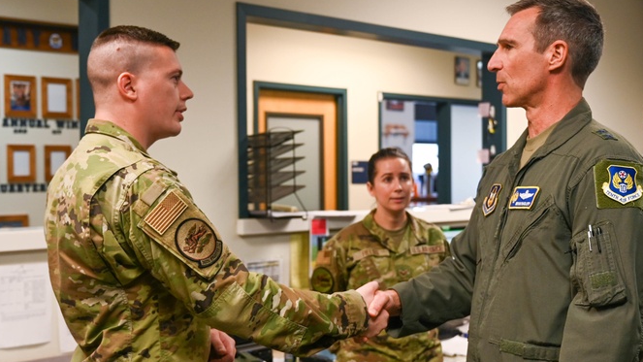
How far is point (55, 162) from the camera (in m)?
4.79
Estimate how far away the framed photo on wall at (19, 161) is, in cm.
469.1
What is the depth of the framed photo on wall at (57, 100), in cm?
478.1
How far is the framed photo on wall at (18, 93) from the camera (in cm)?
465.6
